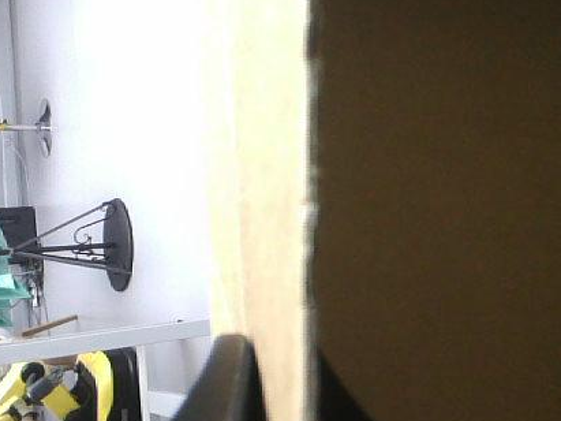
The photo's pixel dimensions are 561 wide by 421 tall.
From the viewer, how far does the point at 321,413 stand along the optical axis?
3.43 inches

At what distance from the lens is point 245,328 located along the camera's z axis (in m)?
0.107

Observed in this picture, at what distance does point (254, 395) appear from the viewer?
0.311ft

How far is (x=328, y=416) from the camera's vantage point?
87 mm

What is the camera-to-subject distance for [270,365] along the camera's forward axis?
0.091 metres
